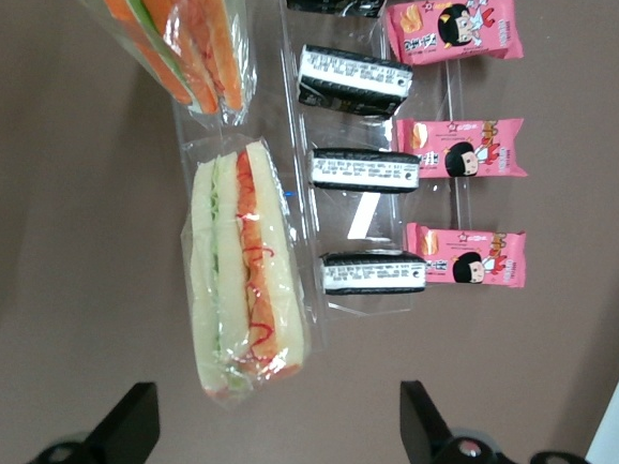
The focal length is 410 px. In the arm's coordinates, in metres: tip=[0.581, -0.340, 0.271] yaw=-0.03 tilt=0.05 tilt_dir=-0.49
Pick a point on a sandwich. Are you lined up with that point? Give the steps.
Sandwich: pixel (245, 297)
Spot straight below the gripper: (283, 360)
Error right in the picture ≈ -0.017 m
Error up in the picture ≈ 0.023 m
Picture right, in the arm's axes = (cos(yaw), sin(yaw)) = (cos(-0.03), sin(-0.03)) = (1.000, -0.030)
Picture up, in the arm's axes = (-sin(yaw), cos(yaw)) = (0.030, 1.000)
Move = error right · picture right + error up · picture up = -0.017 · (1.000, -0.030) + 0.023 · (0.030, 1.000) = (-0.016, 0.024) m
Target = tip + move = (0.581, -0.340) + (-0.016, 0.024) = (0.565, -0.316) m
Length of the move = √((-0.016)² + 0.024²) = 0.029 m
Lined up (within 0.02 m)? 0.029 ≥ 0.02, so no
